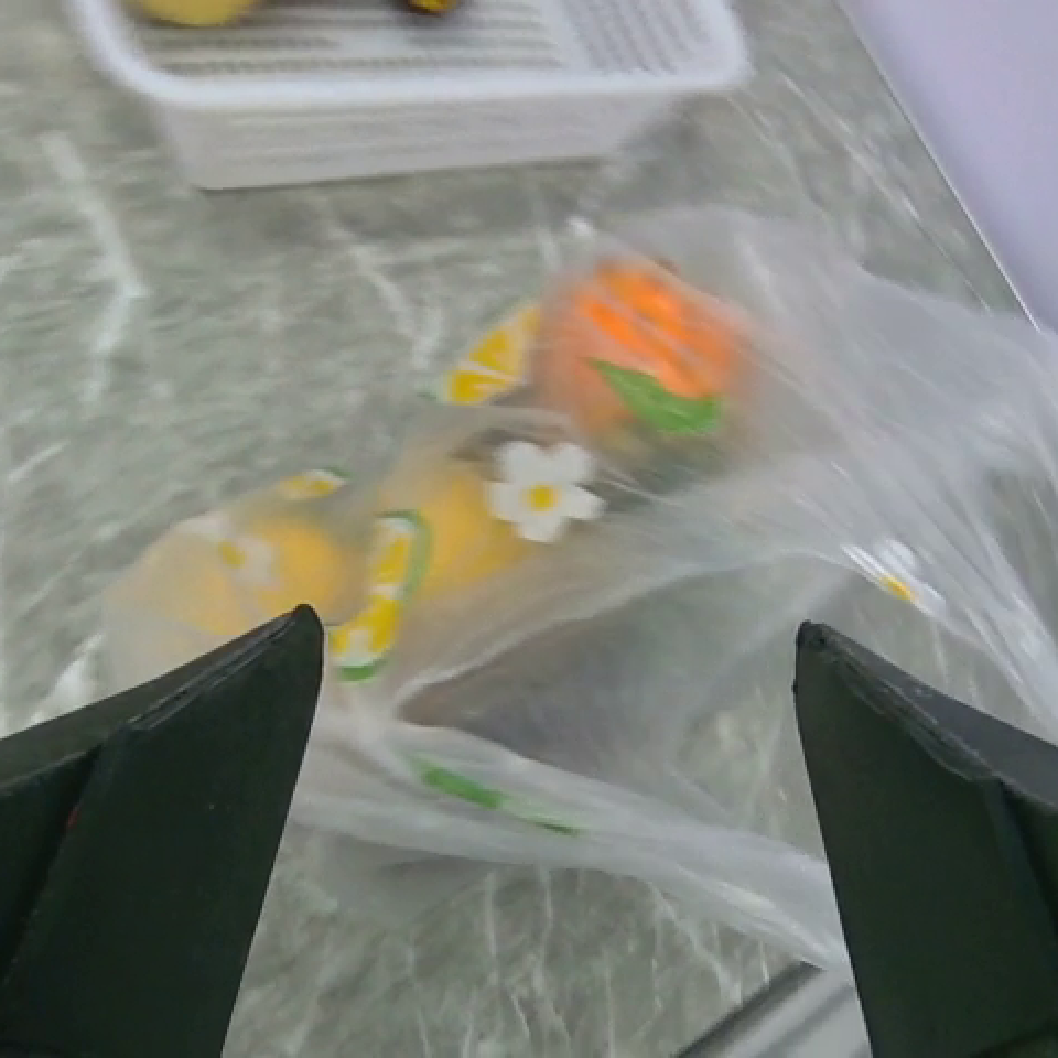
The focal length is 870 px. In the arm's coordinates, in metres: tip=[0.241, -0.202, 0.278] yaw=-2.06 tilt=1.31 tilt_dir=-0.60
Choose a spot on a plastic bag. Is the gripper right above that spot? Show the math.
Plastic bag: at (728, 428)
Spot straight below the gripper: (421, 733)
Offset right in the image ≈ 0.110 m
Offset up in the image ≈ 0.128 m
Image right, in the arm's axes = (cos(yaw), sin(yaw)) = (cos(-2.06), sin(-2.06)) = (-0.470, -0.883)
Image up, in the arm's axes = (-sin(yaw), cos(yaw)) = (0.883, -0.470)
Move = offset right * image right + offset up * image up = 0.110 * (-0.470, -0.883) + 0.128 * (0.883, -0.470) = (0.061, -0.157) m
Target = tip + move = (0.241, -0.202) + (0.061, -0.157) = (0.302, -0.359) m
Length of the move = sqrt(0.061^2 + (-0.157)^2) = 0.168 m
Lined up (within 0.02 m)? 0.168 >= 0.02, so no
